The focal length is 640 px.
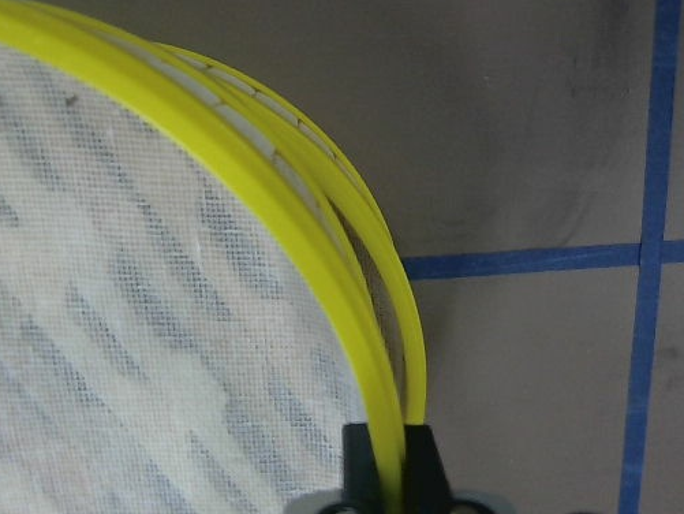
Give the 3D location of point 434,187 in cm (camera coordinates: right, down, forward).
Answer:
(3.7, -2.8, 25.3)

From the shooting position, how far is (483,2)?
234 millimetres

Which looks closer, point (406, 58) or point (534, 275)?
point (406, 58)

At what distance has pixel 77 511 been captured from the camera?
213mm

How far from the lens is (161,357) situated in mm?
199

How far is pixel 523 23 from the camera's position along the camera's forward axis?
23.7 centimetres

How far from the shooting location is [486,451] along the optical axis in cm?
28.8

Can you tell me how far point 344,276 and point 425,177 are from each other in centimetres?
13.2

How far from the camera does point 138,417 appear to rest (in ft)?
0.68

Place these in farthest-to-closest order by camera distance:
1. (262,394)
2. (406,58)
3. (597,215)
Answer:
(597,215) → (406,58) → (262,394)

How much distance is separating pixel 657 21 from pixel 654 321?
124 mm

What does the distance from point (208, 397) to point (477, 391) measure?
0.13m

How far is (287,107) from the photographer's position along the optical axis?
0.23m

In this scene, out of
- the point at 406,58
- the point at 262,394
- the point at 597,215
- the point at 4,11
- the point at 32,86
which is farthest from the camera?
the point at 597,215

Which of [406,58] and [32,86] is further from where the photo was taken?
[406,58]

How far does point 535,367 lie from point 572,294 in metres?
0.04

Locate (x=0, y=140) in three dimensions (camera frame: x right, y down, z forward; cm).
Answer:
(-9.8, -3.3, 18.0)

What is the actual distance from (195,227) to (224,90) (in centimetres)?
5.2

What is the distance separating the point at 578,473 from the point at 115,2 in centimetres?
27.8

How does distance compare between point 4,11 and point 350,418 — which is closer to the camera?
point 4,11

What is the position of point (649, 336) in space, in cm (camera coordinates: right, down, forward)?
(13.3, 3.5, 27.8)

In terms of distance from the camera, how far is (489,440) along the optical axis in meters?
0.29

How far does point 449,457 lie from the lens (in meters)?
0.29
